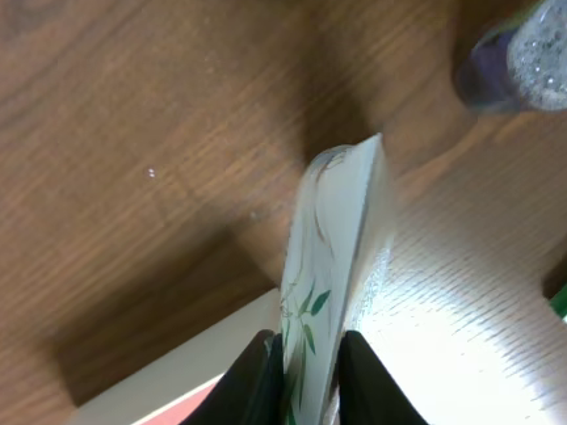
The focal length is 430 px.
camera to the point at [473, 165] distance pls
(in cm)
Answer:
25.0cm
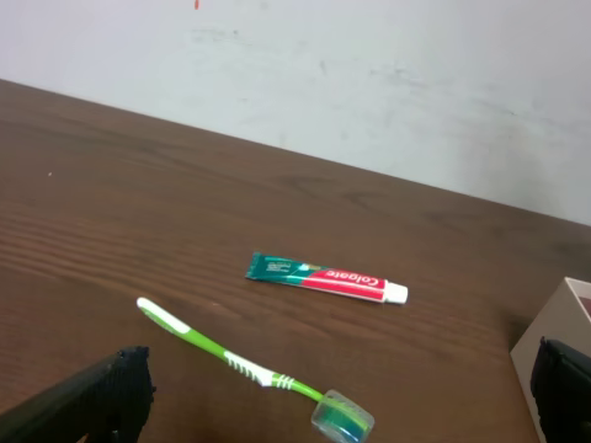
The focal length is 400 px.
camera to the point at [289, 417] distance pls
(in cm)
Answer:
26.1cm
